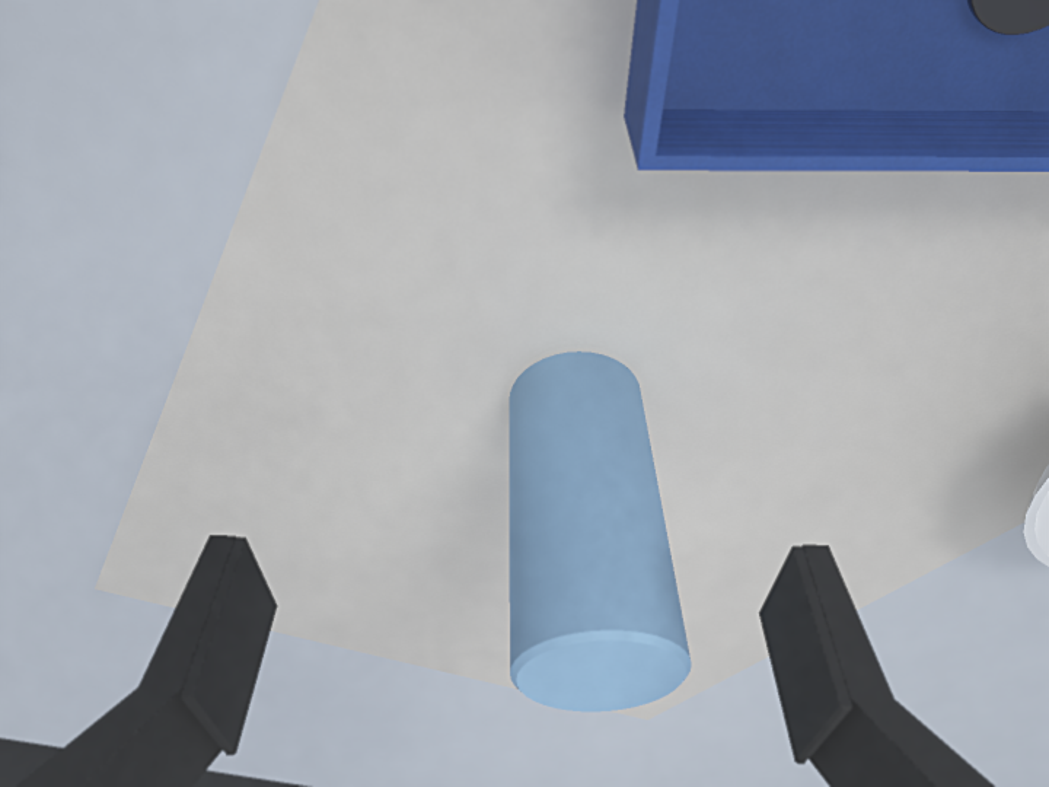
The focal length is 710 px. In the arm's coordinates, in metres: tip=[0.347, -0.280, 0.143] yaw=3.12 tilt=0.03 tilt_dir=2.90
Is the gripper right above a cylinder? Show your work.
Cylinder: at (589, 542)
Going straight down, the gripper lands at: (515, 312)
Offset right in the image ≈ 0.015 m
Offset up in the image ≈ -0.013 m
Image right, in the arm's axes = (cos(yaw), sin(yaw)) = (cos(3.12), sin(3.12)) = (-1.000, 0.022)
Image up, in the arm's axes = (-sin(yaw), cos(yaw)) = (-0.022, -1.000)
Move = offset right × image right + offset up × image up = 0.015 × (-1.000, 0.022) + (-0.013) × (-0.022, -1.000) = (-0.015, 0.013) m
Target = tip + move = (0.347, -0.280) + (-0.015, 0.013) = (0.332, -0.267) m
Length of the move = √((-0.015)² + 0.013²) = 0.01985 m
Lined up (within 0.02 m)? 0.01985 < 0.02, so yes
